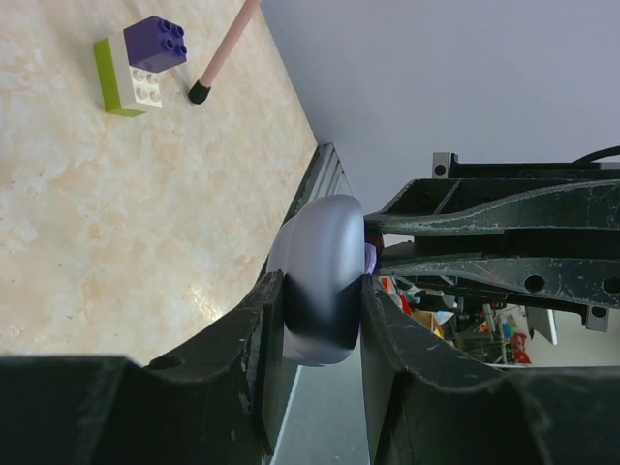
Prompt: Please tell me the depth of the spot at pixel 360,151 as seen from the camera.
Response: 91.0 centimetres

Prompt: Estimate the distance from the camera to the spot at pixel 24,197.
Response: 31.0 centimetres

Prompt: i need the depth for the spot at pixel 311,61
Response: 79.9 centimetres

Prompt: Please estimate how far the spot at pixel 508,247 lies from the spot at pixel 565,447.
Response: 16.7 centimetres

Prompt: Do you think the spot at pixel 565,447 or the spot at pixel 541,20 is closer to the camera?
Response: The spot at pixel 565,447

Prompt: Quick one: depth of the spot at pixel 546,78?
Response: 71.8 centimetres

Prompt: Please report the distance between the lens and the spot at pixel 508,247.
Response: 18.1 centimetres

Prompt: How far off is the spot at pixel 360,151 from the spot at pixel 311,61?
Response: 21.6 centimetres

